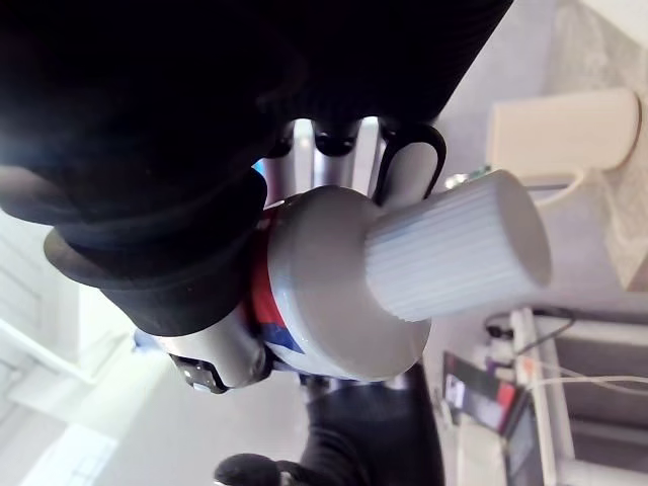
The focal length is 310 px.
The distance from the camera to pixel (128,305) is 2.8in.
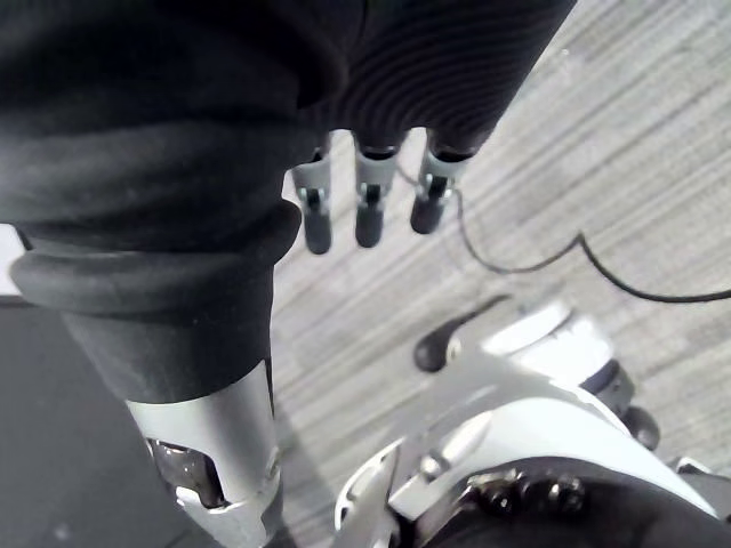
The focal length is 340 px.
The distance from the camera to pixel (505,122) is 19.0in.
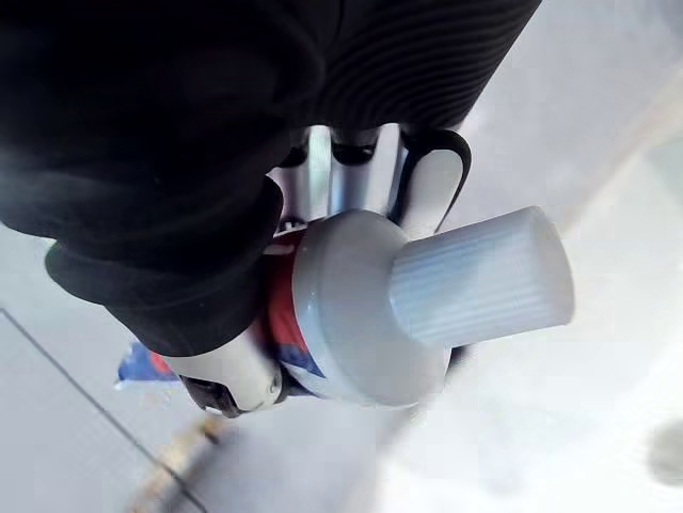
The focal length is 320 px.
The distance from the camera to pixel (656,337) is 10.8in.
